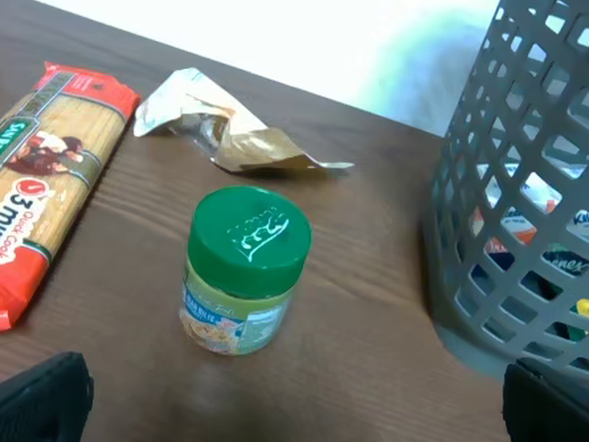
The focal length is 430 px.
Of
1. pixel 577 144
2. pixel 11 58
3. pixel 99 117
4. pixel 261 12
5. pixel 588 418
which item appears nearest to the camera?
pixel 588 418

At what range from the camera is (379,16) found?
21.25 inches

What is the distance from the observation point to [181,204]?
0.358 m

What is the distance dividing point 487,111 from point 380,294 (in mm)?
155

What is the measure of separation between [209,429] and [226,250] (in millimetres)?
98

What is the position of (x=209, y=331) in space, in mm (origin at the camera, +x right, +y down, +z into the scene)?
(-49, 63, 245)

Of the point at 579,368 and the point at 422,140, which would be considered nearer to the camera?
the point at 579,368

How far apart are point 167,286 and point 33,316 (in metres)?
0.079

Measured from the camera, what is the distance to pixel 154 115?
16.20 inches

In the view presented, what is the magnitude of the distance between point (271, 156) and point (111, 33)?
370 millimetres

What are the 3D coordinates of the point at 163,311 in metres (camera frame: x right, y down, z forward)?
(-0.084, 0.058, 0.275)

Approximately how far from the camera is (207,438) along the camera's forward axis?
223 millimetres

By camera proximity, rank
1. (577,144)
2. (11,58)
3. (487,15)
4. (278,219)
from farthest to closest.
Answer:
(487,15) > (11,58) > (278,219) > (577,144)

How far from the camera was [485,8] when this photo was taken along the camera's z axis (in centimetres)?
51.3

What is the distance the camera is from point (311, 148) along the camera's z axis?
48.6 centimetres

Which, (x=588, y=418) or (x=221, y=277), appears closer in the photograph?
(x=588, y=418)

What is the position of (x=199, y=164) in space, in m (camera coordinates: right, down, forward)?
(-0.090, -0.053, 0.408)

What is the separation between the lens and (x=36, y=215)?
27.1cm

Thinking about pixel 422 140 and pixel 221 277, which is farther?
pixel 422 140

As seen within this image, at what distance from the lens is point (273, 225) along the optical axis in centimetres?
23.8

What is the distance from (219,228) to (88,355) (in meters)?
0.107

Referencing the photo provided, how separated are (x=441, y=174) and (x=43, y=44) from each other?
0.476 meters

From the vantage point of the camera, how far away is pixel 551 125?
215 millimetres
